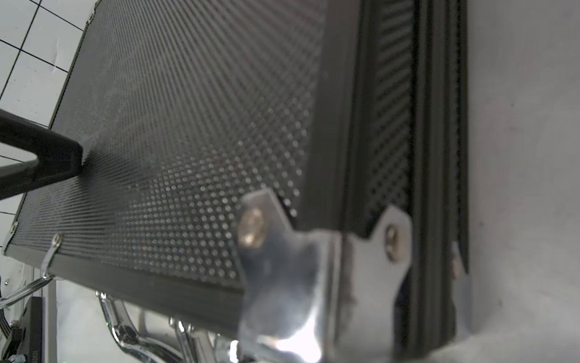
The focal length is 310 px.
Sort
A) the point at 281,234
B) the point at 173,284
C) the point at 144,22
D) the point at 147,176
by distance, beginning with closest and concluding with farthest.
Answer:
the point at 281,234, the point at 173,284, the point at 147,176, the point at 144,22

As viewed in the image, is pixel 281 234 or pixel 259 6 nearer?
pixel 281 234

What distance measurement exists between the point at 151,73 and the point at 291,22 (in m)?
0.080

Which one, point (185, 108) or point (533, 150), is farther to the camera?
point (185, 108)

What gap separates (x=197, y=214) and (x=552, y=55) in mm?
103

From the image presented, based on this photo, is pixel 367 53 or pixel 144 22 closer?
pixel 367 53

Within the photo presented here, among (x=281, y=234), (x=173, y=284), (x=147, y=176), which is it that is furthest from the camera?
(x=147, y=176)

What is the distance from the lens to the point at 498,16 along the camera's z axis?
3.61 inches

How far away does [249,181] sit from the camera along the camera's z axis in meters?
0.065

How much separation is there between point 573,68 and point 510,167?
29 mm

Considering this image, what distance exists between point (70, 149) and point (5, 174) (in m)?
0.026

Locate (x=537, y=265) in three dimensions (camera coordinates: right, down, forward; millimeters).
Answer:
(61, 19, 67)

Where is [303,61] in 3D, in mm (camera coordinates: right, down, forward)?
(3, -22, 61)

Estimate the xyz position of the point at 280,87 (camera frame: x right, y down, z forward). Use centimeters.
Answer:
(-0.2, -1.8, 6.4)

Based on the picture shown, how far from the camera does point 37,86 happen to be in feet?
1.650

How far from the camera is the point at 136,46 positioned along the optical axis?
0.157m

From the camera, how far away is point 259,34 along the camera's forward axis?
75mm

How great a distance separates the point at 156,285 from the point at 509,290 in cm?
9.1

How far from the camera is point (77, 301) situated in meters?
0.298

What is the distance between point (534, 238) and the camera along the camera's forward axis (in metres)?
0.069

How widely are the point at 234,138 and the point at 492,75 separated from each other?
7.9cm

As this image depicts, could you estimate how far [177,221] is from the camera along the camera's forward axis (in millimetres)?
82

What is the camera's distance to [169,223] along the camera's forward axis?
0.279 feet
